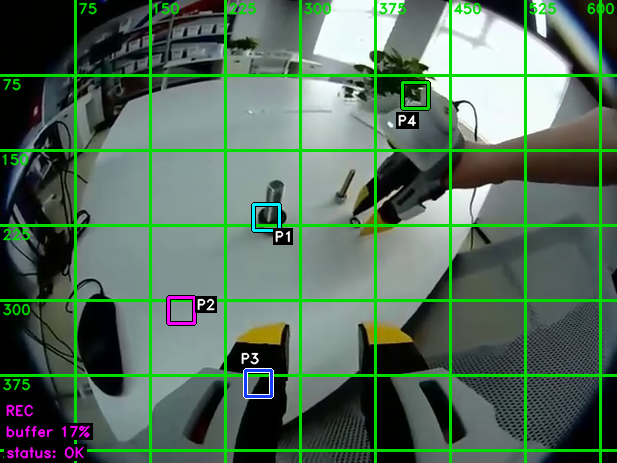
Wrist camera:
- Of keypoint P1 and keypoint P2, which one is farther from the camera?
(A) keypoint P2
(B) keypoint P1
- B
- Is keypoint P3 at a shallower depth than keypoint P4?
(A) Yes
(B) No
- A
